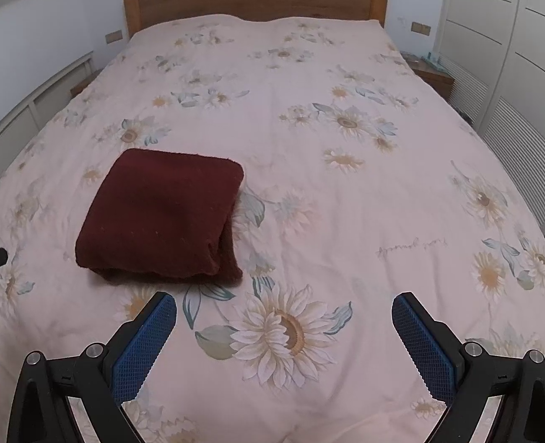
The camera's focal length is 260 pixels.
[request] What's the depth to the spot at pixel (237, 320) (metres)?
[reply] 0.309m from the camera.
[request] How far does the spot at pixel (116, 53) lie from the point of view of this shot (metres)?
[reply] Looks like 1.472m.
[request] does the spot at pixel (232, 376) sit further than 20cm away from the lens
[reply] Yes.
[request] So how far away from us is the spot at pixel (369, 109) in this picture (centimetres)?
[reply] Maybe 63.2cm.
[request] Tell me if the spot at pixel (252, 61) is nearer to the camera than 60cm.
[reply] No.
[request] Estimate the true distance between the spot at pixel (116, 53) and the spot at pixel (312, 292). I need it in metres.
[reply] My estimate is 2.256m.
